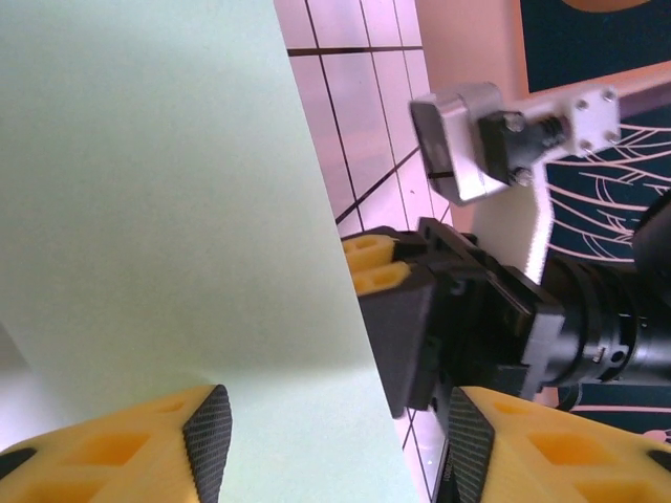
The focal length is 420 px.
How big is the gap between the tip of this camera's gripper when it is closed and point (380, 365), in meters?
0.059

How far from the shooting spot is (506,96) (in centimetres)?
55.7

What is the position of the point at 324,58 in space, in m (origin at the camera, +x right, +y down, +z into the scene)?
(-0.006, -0.124, 0.262)

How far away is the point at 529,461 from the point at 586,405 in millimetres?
778

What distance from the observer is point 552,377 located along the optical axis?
17.4 cm

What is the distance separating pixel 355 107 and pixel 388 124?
7.0cm

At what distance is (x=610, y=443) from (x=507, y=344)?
8.1cm

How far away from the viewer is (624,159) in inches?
21.36

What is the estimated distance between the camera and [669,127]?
1.679 ft

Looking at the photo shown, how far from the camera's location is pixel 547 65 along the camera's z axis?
529 mm

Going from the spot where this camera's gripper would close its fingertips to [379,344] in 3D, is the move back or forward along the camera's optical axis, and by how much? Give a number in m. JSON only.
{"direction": "forward", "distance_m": 0.054}

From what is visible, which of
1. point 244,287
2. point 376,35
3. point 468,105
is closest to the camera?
point 244,287

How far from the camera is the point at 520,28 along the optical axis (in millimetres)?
522

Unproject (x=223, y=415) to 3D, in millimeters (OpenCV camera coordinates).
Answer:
(-24, 36, 91)

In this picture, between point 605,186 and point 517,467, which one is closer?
point 517,467

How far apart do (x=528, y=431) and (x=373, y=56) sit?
33.6cm

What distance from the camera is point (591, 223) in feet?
1.927

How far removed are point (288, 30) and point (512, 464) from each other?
22.9 centimetres

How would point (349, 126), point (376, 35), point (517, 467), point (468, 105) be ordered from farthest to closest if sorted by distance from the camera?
1. point (376, 35)
2. point (349, 126)
3. point (468, 105)
4. point (517, 467)

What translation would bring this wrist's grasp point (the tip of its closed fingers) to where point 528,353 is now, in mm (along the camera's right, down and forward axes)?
(64, -1, 44)

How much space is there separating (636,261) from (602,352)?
4.1cm

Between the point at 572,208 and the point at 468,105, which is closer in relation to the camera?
the point at 468,105

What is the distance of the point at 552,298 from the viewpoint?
0.138m

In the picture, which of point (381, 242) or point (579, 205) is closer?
point (381, 242)

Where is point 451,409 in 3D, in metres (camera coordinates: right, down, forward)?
(0.026, 0.035, 0.092)

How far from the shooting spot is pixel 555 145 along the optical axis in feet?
0.456

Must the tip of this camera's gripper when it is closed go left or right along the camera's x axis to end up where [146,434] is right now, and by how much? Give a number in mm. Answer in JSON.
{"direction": "left", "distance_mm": 33}
